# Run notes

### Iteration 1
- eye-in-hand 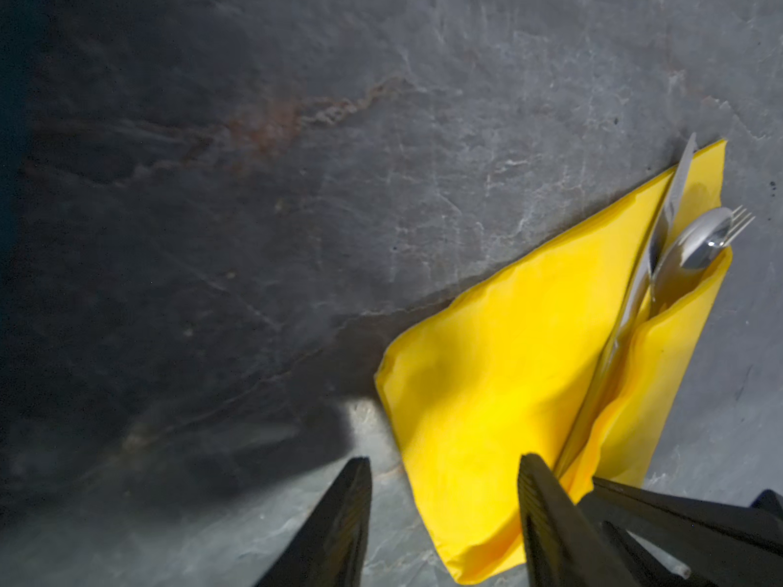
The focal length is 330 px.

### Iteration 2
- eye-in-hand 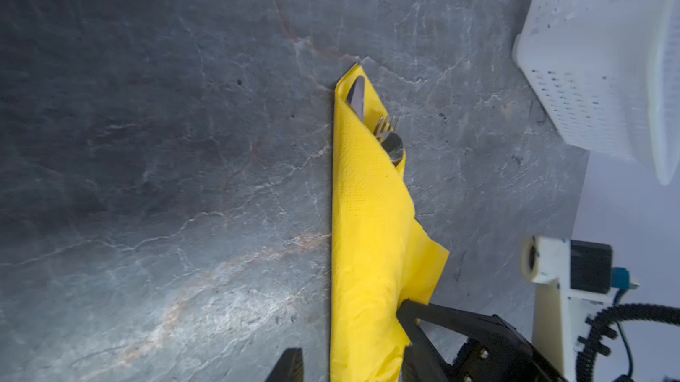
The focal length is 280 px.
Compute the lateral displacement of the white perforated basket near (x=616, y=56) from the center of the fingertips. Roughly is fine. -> Right: 19 cm.
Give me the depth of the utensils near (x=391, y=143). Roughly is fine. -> 18 cm.
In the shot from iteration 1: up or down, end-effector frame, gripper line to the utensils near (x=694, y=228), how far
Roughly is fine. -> Up: 4 cm.
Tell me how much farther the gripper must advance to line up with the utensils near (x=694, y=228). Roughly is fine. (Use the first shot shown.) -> 8 cm.
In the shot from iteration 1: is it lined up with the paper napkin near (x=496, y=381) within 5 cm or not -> Yep.
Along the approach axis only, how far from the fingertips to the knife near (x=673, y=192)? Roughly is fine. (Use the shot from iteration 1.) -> 9 cm.
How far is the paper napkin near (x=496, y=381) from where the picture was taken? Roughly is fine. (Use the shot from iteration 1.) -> 12 cm.
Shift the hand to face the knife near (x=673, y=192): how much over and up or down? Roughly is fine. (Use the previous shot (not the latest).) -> Right: 11 cm / up: 6 cm.
